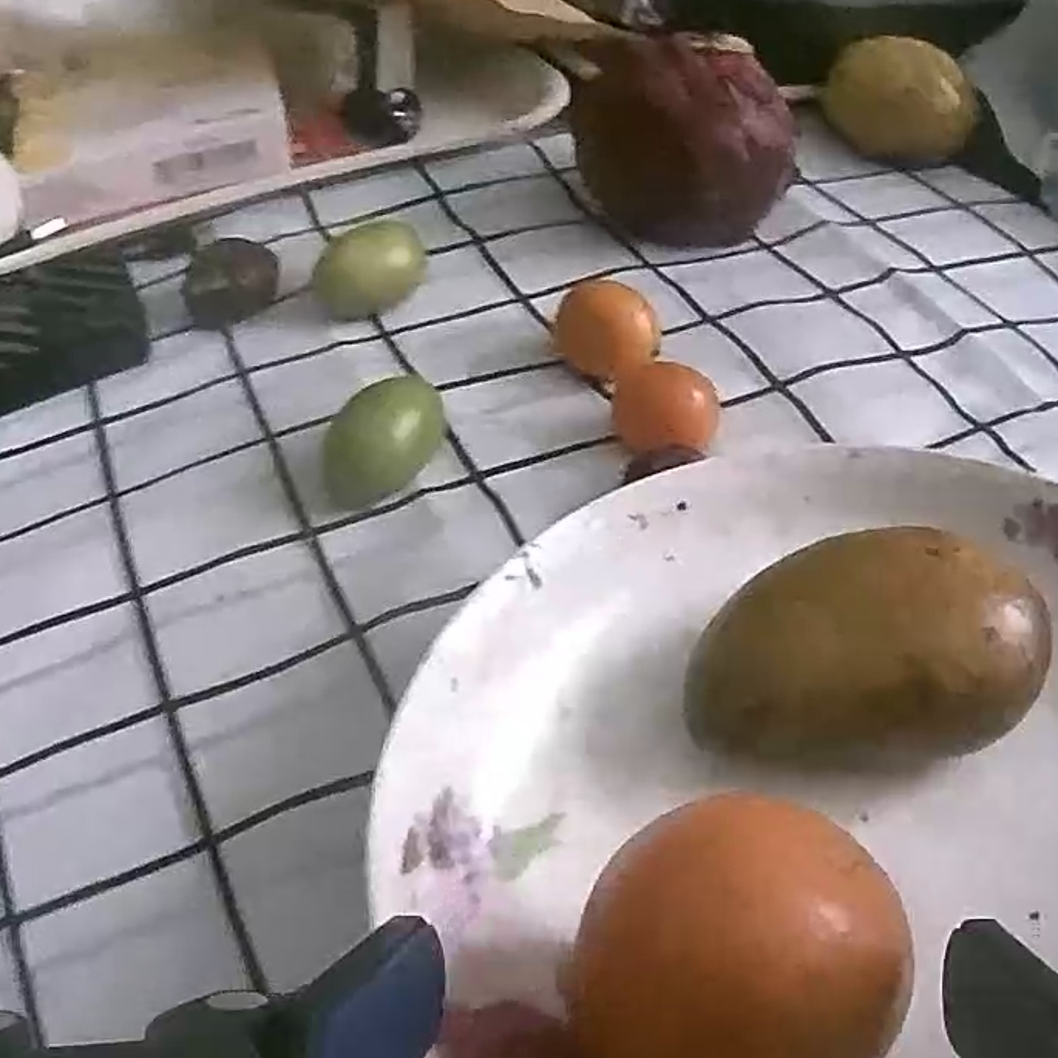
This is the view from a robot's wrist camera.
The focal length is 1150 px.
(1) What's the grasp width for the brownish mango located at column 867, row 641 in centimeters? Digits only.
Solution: 4.8
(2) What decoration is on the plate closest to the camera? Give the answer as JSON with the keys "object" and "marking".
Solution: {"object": "plate", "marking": "purple flowers with a green leaf"}
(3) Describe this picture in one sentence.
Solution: A gripper is positioned over a pale plate holding an orange round item and a brownish-green oval fruit, with small green and orange fruits and a large dark red round item on the cloth beyond it.
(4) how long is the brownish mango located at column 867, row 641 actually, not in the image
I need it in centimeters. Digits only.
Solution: 7.2
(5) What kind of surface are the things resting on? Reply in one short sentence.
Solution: They are on a table covered with a white cloth with dark grid lines.
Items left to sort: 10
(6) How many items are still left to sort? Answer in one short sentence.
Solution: There are 10 items left to sort.
